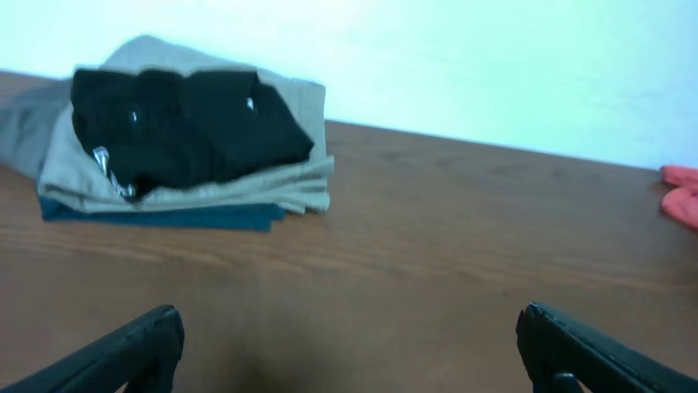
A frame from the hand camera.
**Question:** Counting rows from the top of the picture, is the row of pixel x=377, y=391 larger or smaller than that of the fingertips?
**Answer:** Larger.

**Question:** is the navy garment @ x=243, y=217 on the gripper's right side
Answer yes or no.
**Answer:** No.

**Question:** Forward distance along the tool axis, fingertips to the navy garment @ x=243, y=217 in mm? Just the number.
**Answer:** 261

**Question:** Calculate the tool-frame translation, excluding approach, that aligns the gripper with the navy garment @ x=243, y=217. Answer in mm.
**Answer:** 116 left, then 115 down

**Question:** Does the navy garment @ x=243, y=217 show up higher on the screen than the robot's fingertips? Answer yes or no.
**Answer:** Yes.

